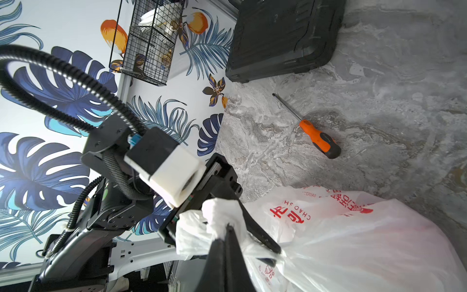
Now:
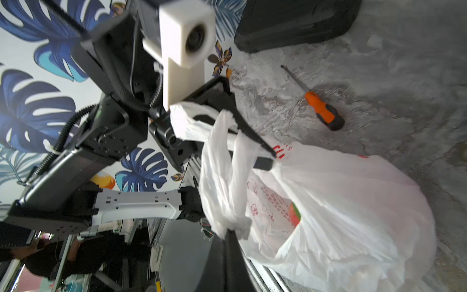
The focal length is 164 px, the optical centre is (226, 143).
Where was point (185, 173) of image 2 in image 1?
hidden
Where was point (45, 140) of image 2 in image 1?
[58, 196]
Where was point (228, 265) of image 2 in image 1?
on the gripper
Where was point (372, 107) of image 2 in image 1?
[365, 133]
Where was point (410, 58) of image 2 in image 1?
[392, 85]
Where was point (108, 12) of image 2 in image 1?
[108, 70]
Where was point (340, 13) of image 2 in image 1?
[320, 49]
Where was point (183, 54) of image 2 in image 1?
moved
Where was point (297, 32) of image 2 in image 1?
[283, 66]
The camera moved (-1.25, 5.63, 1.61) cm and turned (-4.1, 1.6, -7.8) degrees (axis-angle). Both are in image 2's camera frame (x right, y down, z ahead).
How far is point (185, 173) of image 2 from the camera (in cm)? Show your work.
Match in image 1: hidden, so can't triangulate
Estimated depth ≈ 81.3 cm
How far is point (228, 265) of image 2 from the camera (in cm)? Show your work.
Match in image 1: it moves with the camera, so can't triangulate
Estimated depth ≈ 6.6 cm
